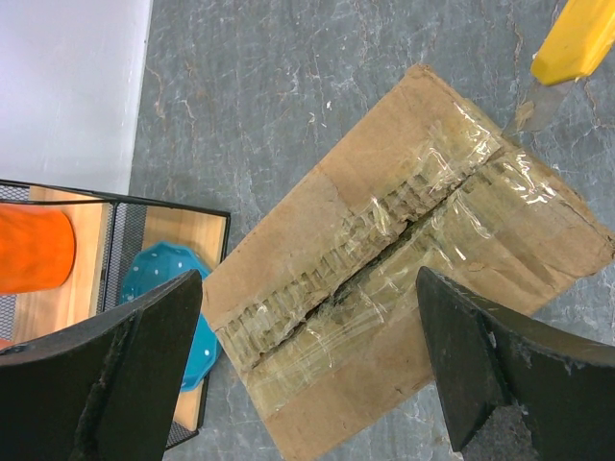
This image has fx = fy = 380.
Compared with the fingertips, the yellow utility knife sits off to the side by 0.080 m right.
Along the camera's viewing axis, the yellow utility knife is 0.111 m out.
